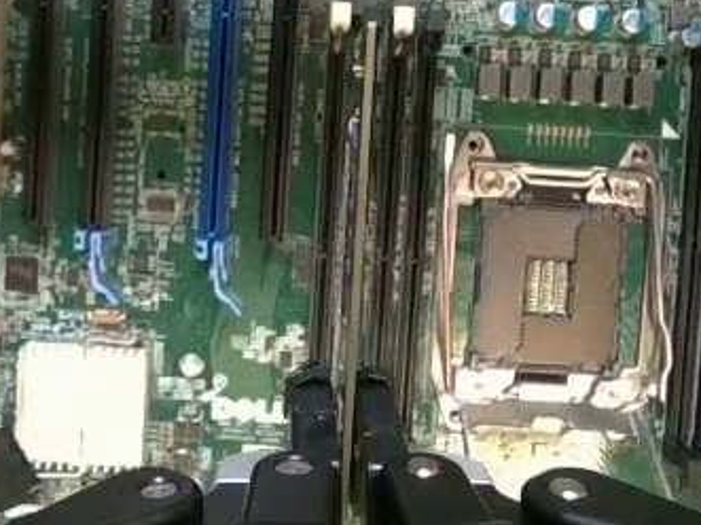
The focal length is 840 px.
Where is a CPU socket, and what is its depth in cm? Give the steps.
Location: (551, 284)
Edge pixels: (546, 402), (555, 165)
Size in pixels = sqrt((555 - 546)^2 + (402 - 165)^2) = 237 px
Physical size ≈ 8.1 cm
Distance from the camera = focal length * physical size / size in pixels = 840 * 8.1 / 237 = 28.7 cm
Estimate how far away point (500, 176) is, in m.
0.281
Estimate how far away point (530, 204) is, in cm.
28.3
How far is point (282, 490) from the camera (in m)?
0.106
